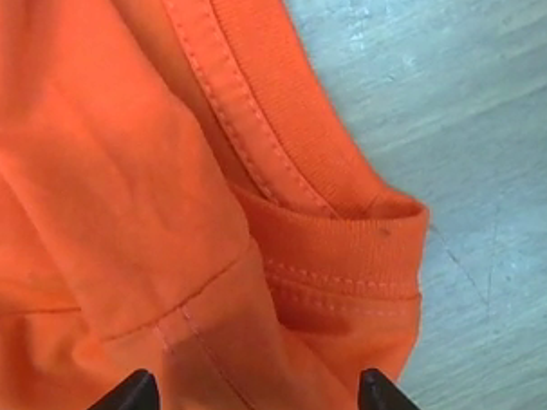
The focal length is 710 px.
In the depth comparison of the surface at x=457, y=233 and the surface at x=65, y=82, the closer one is the surface at x=65, y=82.
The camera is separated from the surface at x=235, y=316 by 15.9 cm.
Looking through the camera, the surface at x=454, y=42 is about 18.3 cm away.
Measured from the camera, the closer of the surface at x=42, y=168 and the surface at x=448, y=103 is the surface at x=42, y=168.
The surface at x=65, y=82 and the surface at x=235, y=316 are 6.4 cm apart.
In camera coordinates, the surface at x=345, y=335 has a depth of 17.6 cm.
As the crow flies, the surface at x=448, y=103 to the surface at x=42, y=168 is 10.1 cm.
